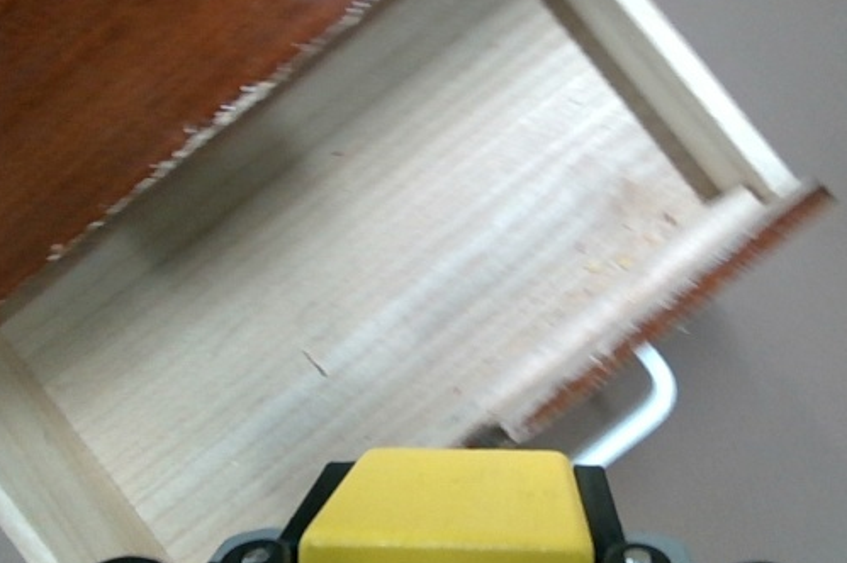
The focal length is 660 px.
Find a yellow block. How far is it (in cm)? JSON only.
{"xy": [445, 555], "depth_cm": 10.6}
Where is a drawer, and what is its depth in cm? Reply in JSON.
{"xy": [482, 199], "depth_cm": 29.5}
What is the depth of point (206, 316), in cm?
29.9
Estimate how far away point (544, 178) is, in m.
0.294
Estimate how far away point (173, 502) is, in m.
0.298
